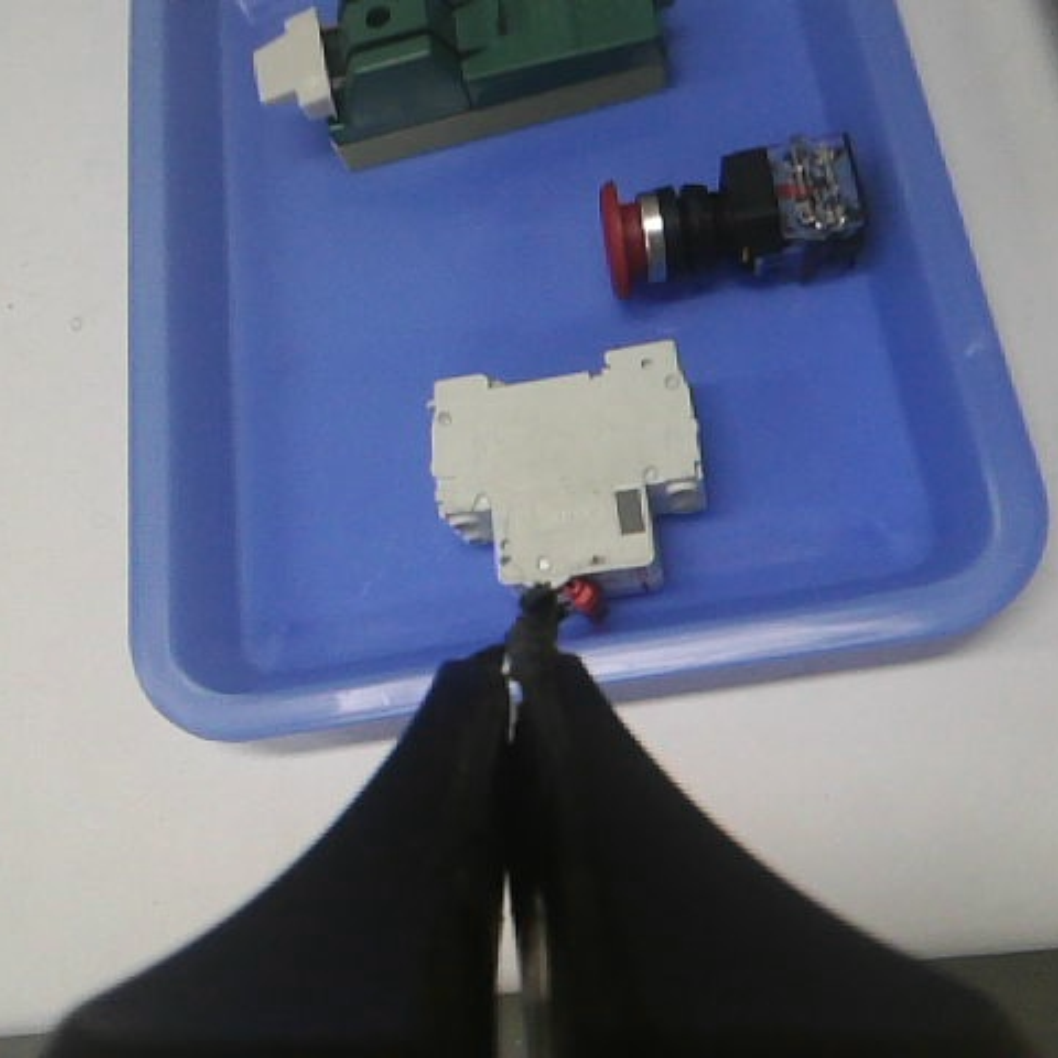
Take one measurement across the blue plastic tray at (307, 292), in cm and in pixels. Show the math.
Physical span ≈ 26.5 cm
Edges: (133, 370), (1003, 363)
Span in pixels = √((1003 - 133)² + (370 - 363)²) = 870 px
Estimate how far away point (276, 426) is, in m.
0.370
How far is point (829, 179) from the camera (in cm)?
32.2
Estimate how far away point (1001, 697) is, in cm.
29.9
